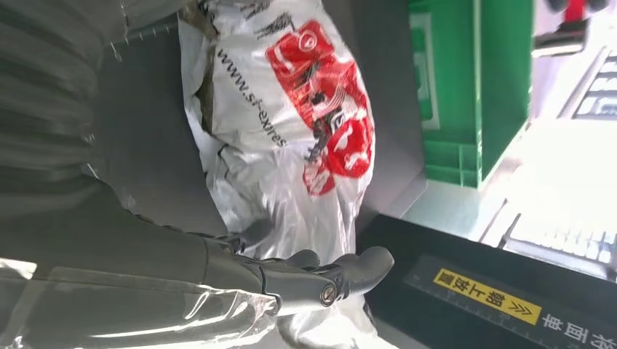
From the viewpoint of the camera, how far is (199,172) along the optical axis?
0.265m

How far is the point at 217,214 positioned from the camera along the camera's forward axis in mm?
285

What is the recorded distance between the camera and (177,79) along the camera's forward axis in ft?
0.788

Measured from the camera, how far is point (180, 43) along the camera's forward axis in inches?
8.97

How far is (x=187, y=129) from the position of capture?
251 mm
